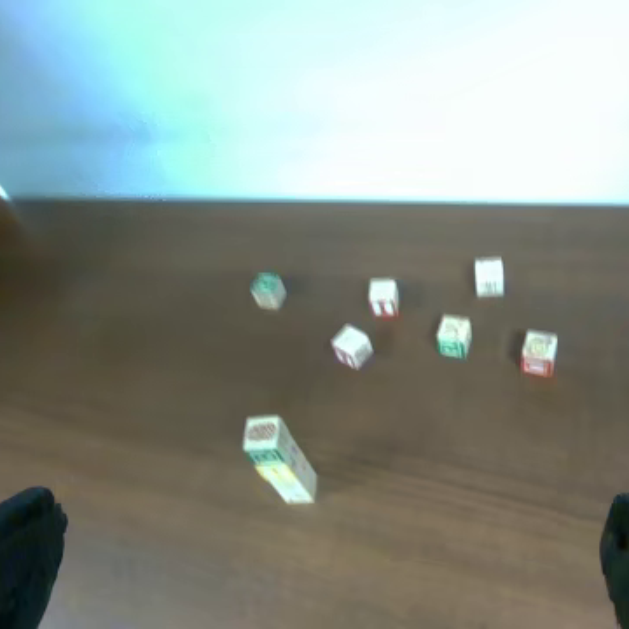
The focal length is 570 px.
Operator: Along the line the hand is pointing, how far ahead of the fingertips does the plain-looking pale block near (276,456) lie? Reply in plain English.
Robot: 0.309m in the pointing direction.
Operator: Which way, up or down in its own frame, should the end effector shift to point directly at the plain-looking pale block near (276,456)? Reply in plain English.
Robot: The gripper should go down.
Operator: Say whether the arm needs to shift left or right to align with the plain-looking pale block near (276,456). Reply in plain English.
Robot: Left, judging by the image.
